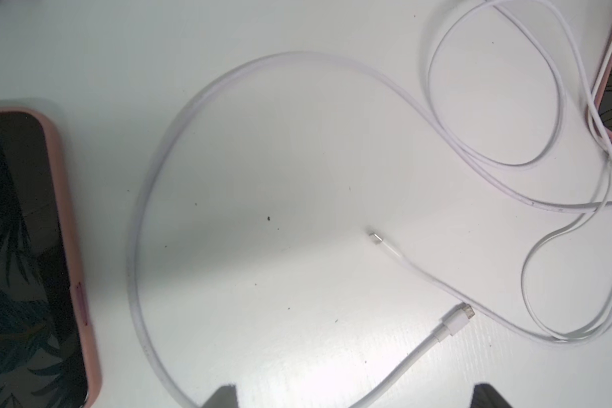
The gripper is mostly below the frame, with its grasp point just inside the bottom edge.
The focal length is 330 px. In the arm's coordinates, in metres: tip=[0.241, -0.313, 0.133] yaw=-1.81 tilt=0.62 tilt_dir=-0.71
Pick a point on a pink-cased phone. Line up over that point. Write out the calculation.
Pink-cased phone: pixel (6, 378)
Where the gripper would land: (294, 309)
Gap right in the picture ~ -0.140 m
Gap up in the picture ~ -0.022 m
Picture right, in the arm's axes = (cos(yaw), sin(yaw)) = (cos(-1.81), sin(-1.81)) = (-0.237, -0.972)
Picture up, in the arm's axes = (-sin(yaw), cos(yaw)) = (0.972, -0.237)
Move = gap right * picture right + gap up * picture up = -0.140 * (-0.237, -0.972) + (-0.022) * (0.972, -0.237) = (0.012, 0.141) m
New position = tip + move = (0.241, -0.313) + (0.012, 0.141) = (0.253, -0.172) m
Length of the move = sqrt(0.012**2 + 0.141**2) = 0.142 m
Lined up to begin with (within 0.02 m)? 0.142 >= 0.02, so no
